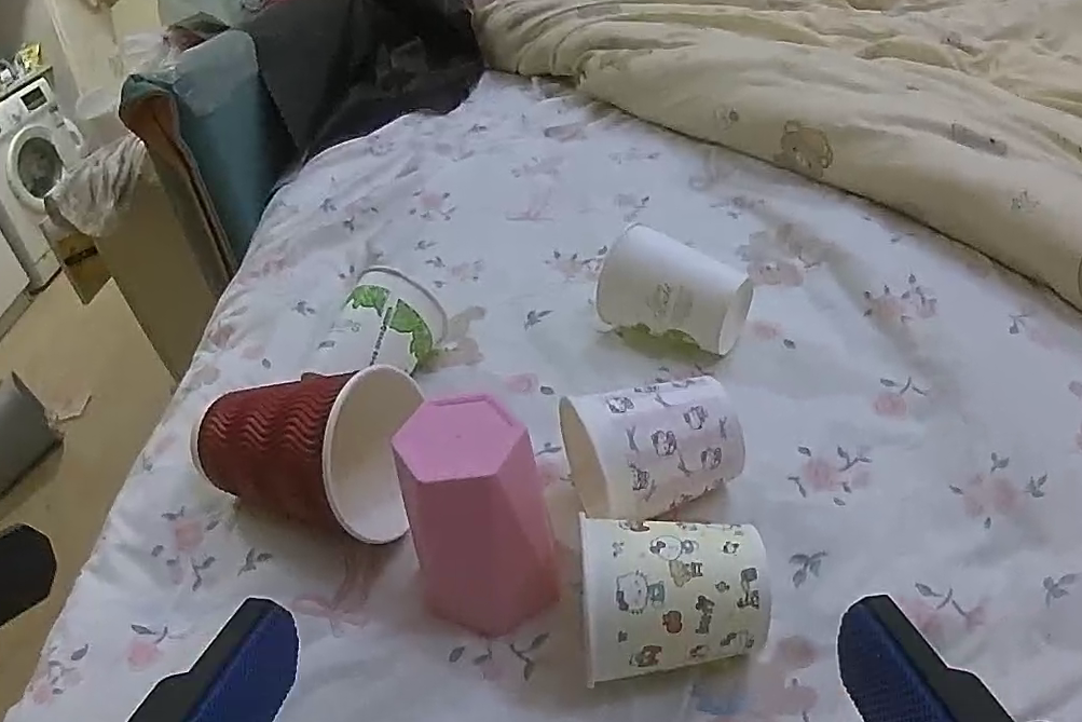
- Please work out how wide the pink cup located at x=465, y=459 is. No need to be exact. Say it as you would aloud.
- two inches
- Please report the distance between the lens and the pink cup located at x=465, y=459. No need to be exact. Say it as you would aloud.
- ten inches
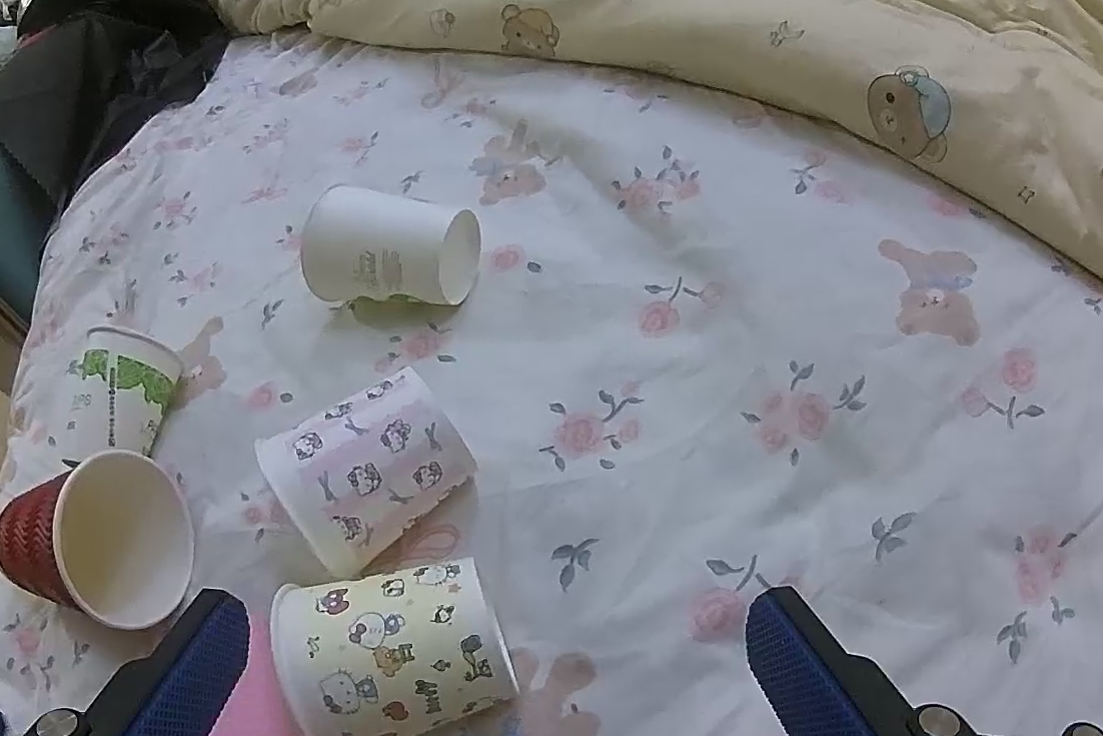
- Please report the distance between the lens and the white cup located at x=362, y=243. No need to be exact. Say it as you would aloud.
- twelve inches
